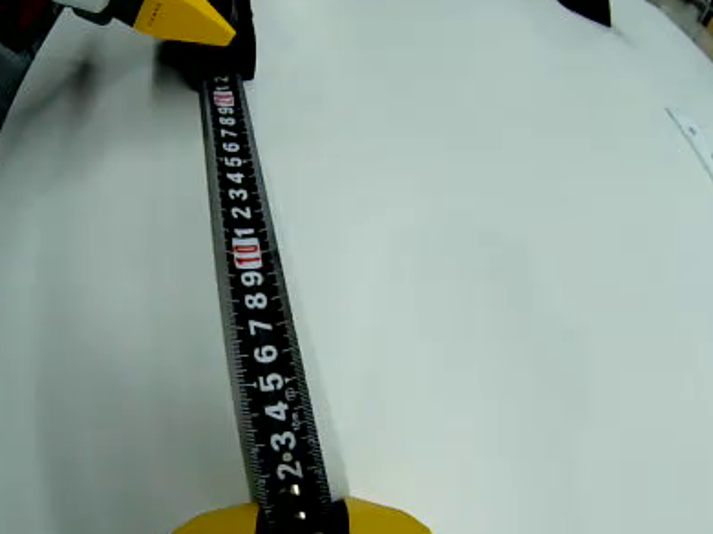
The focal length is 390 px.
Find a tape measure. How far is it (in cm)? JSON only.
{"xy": [271, 394], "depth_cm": 11.8}
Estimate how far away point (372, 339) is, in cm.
14.6
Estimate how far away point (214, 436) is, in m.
0.135
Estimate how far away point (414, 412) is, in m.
0.136
